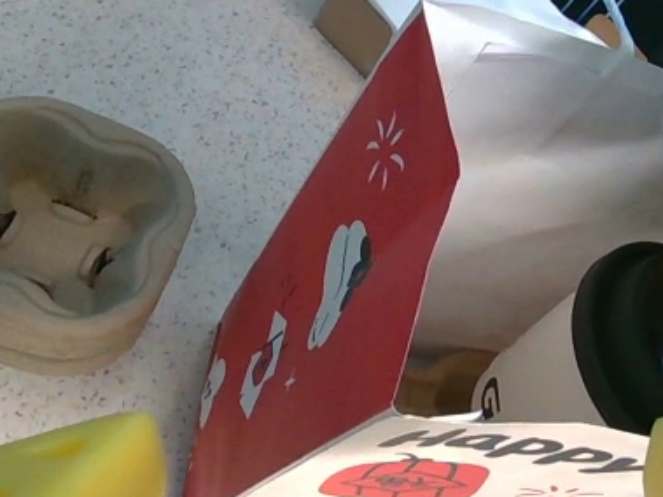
From where the picture was taken, the takeout coffee at pixel (x=630, y=342) is about 222 mm away.
From where the picture was taken, the spot at (x=373, y=441) is about 146 mm away.
From where the picture was taken, the spot at (x=415, y=371) is about 388 mm away.
From where the picture was taken, the spot at (x=282, y=270) is about 258 mm away.
